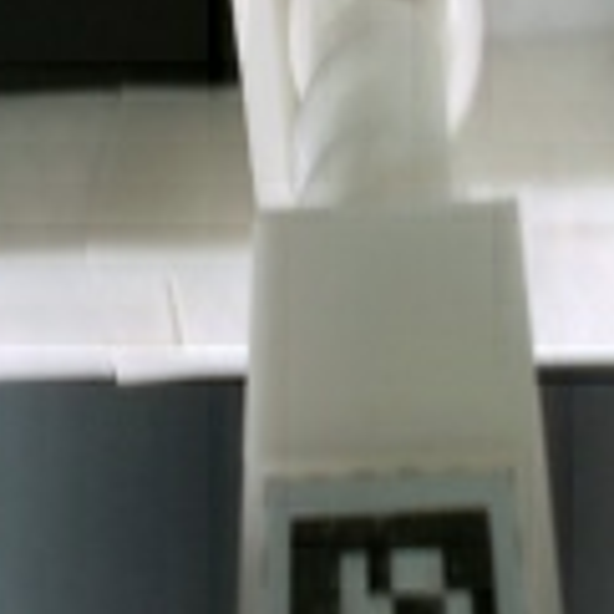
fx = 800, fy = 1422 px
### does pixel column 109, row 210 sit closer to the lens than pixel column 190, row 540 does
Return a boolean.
True

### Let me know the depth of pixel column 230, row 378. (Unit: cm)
22.0 centimetres.

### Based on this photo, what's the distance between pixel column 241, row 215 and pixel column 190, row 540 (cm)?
10.4 centimetres.

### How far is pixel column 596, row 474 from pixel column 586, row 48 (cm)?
8.7 centimetres.

